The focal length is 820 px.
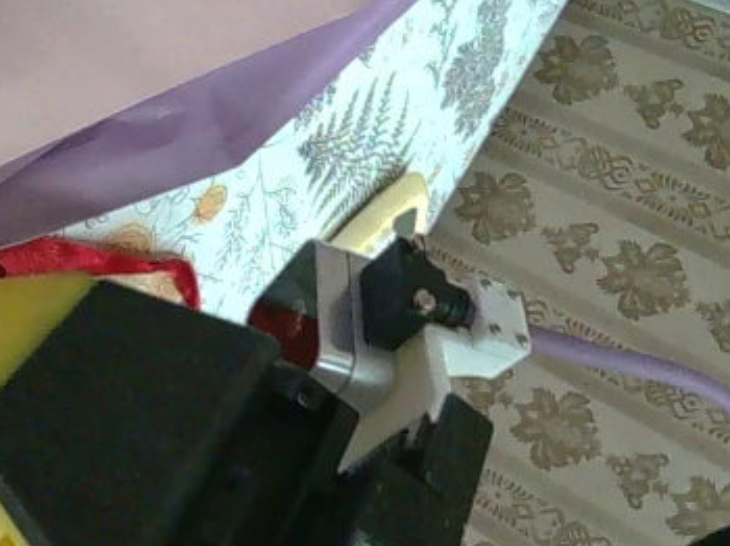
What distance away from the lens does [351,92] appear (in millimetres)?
423

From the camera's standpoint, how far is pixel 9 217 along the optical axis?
17.9cm

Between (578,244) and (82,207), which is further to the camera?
(578,244)

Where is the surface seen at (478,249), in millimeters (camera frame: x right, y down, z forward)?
(97, -20, 719)

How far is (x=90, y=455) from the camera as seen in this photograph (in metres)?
0.118

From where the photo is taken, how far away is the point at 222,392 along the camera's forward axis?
0.447 ft

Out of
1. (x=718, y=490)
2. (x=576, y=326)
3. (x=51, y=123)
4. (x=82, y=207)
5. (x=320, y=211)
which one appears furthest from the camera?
(x=576, y=326)

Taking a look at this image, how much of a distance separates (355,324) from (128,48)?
94mm

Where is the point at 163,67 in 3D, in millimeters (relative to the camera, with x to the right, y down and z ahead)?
(-31, -32, 124)

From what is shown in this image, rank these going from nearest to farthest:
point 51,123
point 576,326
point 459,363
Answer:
point 51,123 < point 459,363 < point 576,326

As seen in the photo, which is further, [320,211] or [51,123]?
[320,211]

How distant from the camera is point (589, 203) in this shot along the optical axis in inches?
27.77

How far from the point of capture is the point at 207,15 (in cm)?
12.3

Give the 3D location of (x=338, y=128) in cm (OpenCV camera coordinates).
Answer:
(-1.4, -7.6, 42.9)

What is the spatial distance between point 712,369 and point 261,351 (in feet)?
1.917

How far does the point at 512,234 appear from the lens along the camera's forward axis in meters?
0.715

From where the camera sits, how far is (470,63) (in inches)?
21.80

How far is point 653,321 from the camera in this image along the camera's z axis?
670mm

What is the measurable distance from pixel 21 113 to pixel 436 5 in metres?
0.367

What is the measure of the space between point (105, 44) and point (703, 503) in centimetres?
62.2

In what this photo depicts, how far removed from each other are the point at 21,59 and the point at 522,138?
641mm

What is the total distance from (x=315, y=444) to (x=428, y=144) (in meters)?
0.431

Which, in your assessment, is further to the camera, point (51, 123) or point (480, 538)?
point (480, 538)
